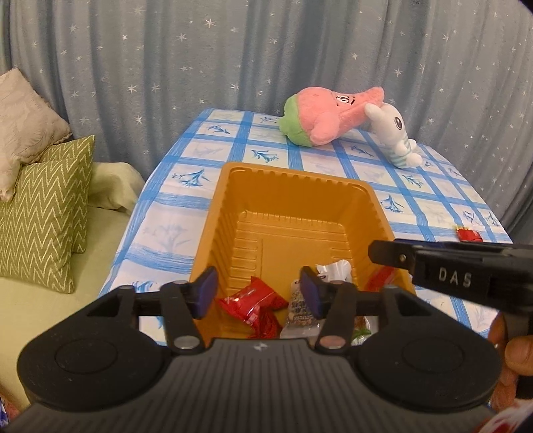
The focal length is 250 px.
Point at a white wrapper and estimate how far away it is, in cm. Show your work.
Position in the image: (333, 270)
Edges: (317, 271), (351, 271)
Size in the image = 351 - 317 = 34 px
Physical size ~ 3.9 cm
Distance from the camera = focal length * physical size / size in the image = 250 * 3.9 / 34 = 28.7 cm
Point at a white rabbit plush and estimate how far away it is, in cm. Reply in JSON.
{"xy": [396, 137], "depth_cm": 46.1}
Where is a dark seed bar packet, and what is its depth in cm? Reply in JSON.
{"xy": [298, 311], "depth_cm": 21.5}
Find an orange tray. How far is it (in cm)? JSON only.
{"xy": [293, 187], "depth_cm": 33.5}
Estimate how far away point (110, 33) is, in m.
0.533
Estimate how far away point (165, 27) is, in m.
0.543
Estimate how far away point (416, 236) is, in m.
0.352
